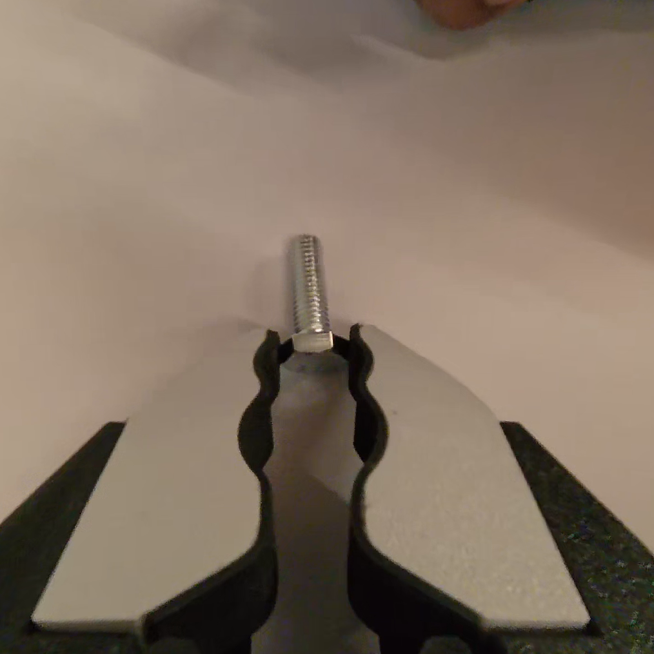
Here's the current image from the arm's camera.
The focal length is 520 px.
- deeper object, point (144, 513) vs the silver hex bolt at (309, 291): The silver hex bolt at (309, 291).
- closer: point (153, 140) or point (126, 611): Point (126, 611).
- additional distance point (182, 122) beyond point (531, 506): 9.0 centimeters.
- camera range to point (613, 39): 16.7 centimeters.
